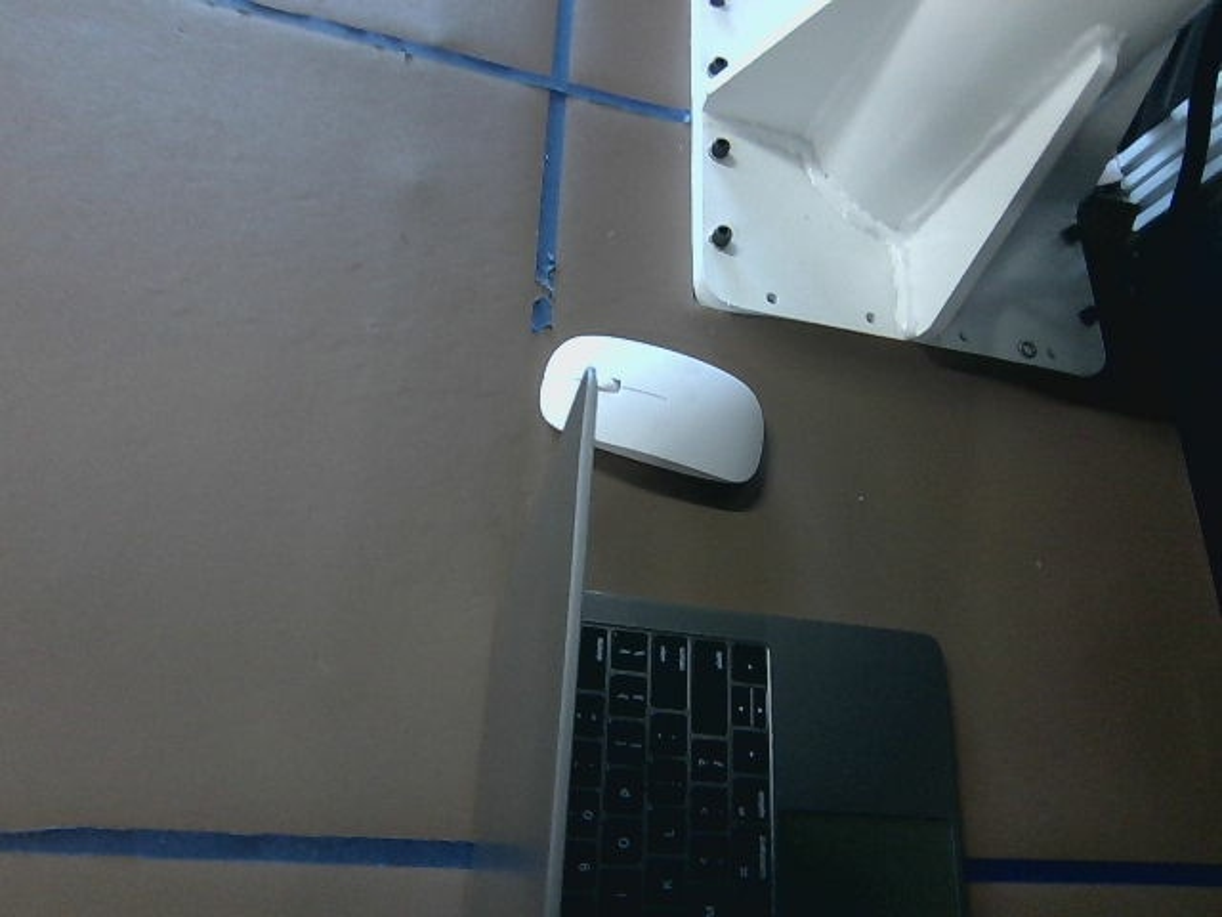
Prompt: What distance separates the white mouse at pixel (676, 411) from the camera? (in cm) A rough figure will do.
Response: 39

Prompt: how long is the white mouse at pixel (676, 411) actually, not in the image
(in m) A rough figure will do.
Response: 0.10

